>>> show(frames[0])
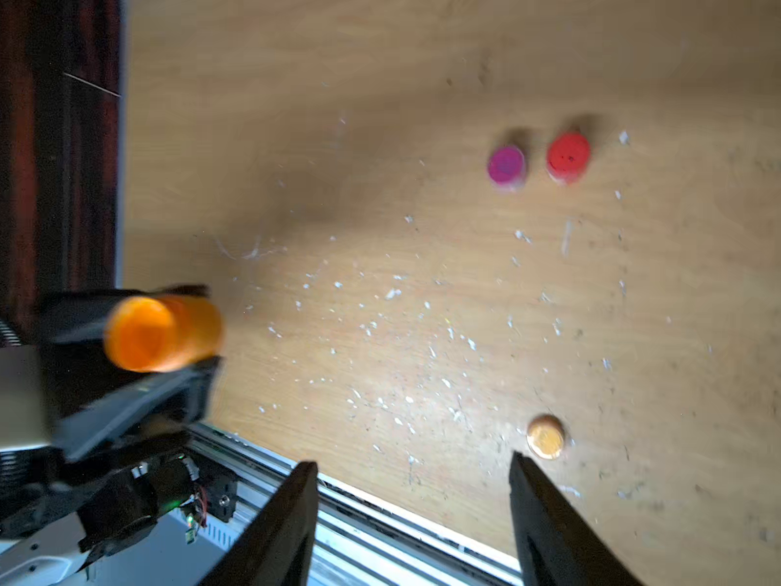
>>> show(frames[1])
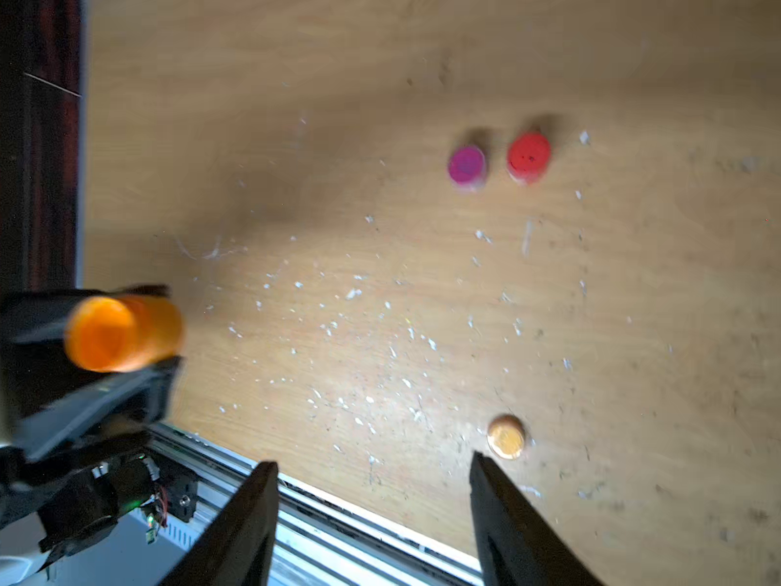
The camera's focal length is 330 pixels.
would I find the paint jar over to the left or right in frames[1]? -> Left.
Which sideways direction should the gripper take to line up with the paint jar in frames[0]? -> Left.
